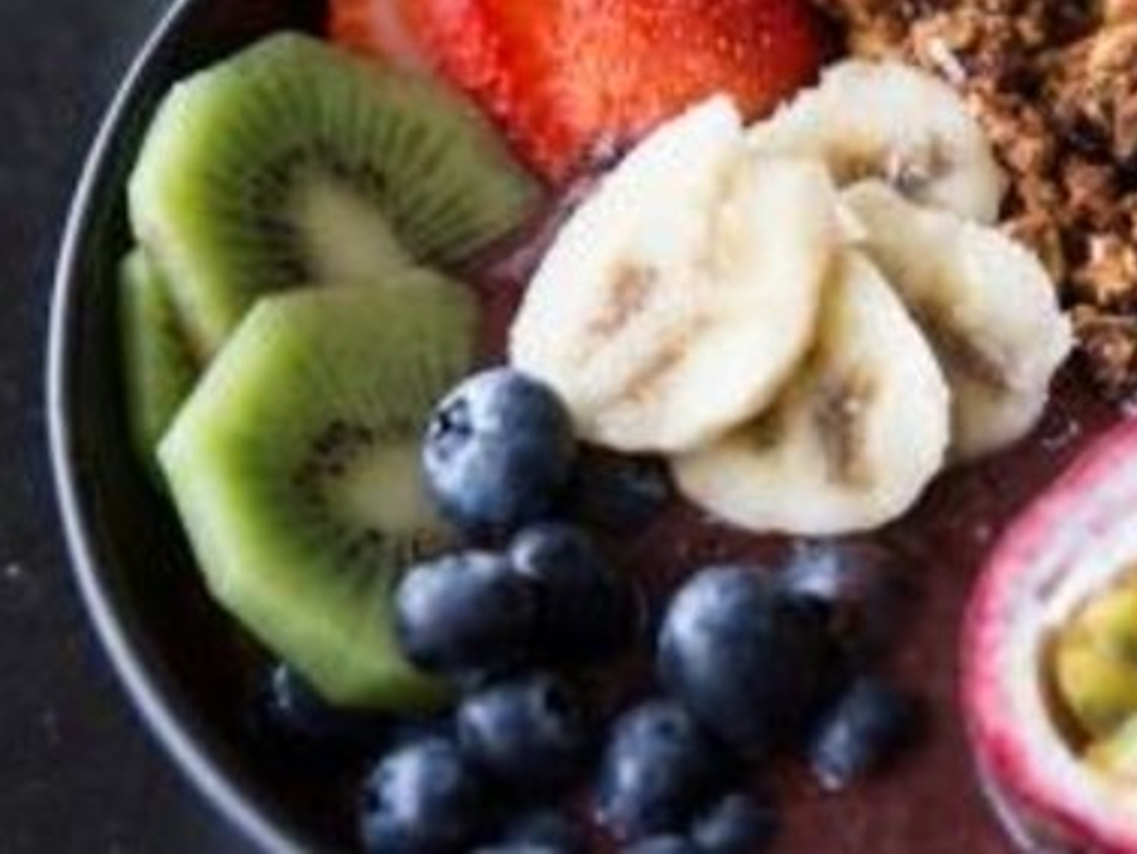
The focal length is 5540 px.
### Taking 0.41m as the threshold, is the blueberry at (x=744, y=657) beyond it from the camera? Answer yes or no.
yes

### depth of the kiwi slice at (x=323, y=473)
0.599m

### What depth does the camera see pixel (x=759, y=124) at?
0.633m

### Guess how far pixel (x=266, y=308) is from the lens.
0.602m

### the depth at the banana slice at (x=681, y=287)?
0.615m

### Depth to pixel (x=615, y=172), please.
0.628m

